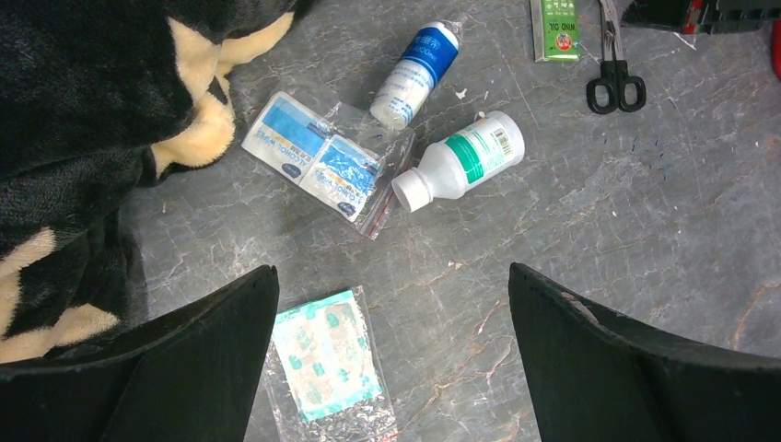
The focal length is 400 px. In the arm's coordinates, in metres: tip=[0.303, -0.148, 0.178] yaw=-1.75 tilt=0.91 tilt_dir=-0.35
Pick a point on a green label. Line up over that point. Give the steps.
Green label: at (560, 17)
Spot straight below the gripper: (345, 248)
Gap right in the image ~ 0.176 m
Gap up in the image ~ 0.190 m
Image right, in the arm's axes = (cos(yaw), sin(yaw)) = (cos(-1.75), sin(-1.75)) = (-0.178, -0.984)
Image up, in the arm's axes = (-sin(yaw), cos(yaw)) = (0.984, -0.178)
Move = gap right * image right + gap up * image up = 0.176 * (-0.178, -0.984) + 0.190 * (0.984, -0.178) = (0.156, -0.207) m
New position = tip + move = (0.303, -0.148) + (0.156, -0.207) = (0.459, -0.355) m
Length of the move = sqrt(0.156**2 + (-0.207)**2) = 0.259 m
Already lined up (within 0.02 m)? 0.259 >= 0.02, so no
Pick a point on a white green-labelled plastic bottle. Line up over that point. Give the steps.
White green-labelled plastic bottle: at (462, 160)
Spot straight below the gripper: (345, 248)
Gap right in the image ~ 0.079 m
Gap up in the image ~ 0.064 m
Image right, in the arm's axes = (cos(yaw), sin(yaw)) = (cos(-1.75), sin(-1.75)) = (-0.178, -0.984)
Image up, in the arm's axes = (-sin(yaw), cos(yaw)) = (0.984, -0.178)
Move = gap right * image right + gap up * image up = 0.079 * (-0.178, -0.984) + 0.064 * (0.984, -0.178) = (0.049, -0.089) m
New position = tip + move = (0.303, -0.148) + (0.049, -0.089) = (0.352, -0.237) m
Length of the move = sqrt(0.049**2 + (-0.089)**2) = 0.102 m
Already lined up (within 0.02 m)? 0.102 >= 0.02, so no
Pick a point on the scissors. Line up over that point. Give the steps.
Scissors: at (613, 78)
Spot straight below the gripper: (345, 248)
Gap right in the image ~ 0.245 m
Gap up in the image ~ 0.152 m
Image right, in the arm's axes = (cos(yaw), sin(yaw)) = (cos(-1.75), sin(-1.75)) = (-0.178, -0.984)
Image up, in the arm's axes = (-sin(yaw), cos(yaw)) = (0.984, -0.178)
Move = gap right * image right + gap up * image up = 0.245 * (-0.178, -0.984) + 0.152 * (0.984, -0.178) = (0.106, -0.268) m
New position = tip + move = (0.303, -0.148) + (0.106, -0.268) = (0.409, -0.416) m
Length of the move = sqrt(0.106**2 + (-0.268)**2) = 0.288 m
Already lined up (within 0.02 m)? 0.288 >= 0.02, so no
